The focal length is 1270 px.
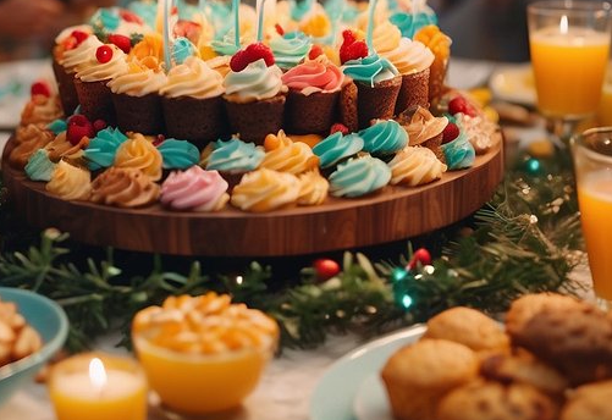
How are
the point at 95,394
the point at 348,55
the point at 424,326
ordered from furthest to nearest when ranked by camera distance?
1. the point at 348,55
2. the point at 424,326
3. the point at 95,394

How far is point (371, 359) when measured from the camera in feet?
5.17

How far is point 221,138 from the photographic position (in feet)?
6.39

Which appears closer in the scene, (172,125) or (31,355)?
(31,355)

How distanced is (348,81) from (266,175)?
9.8 inches

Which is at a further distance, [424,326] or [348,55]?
[348,55]

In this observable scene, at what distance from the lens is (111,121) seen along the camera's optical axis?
6.59 ft

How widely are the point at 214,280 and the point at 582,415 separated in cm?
69

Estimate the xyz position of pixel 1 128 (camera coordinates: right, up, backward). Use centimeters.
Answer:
(-69, 18, -283)

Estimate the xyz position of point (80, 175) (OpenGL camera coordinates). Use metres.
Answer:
(-0.33, 0.05, -1.85)

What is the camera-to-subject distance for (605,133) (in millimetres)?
1820

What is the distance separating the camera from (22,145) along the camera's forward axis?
6.70 ft

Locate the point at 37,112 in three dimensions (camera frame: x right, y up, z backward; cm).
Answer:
(-48, 17, -223)

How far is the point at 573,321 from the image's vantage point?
4.66 ft

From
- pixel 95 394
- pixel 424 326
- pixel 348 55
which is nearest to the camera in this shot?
pixel 95 394

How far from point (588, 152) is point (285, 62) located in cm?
51

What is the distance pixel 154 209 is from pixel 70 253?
0.64ft

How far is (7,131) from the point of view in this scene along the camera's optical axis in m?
2.82

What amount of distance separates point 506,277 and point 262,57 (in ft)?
1.60

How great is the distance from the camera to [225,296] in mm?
1559

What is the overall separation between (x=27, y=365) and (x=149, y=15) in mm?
1176

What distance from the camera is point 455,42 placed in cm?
459

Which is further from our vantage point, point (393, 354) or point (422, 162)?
point (422, 162)
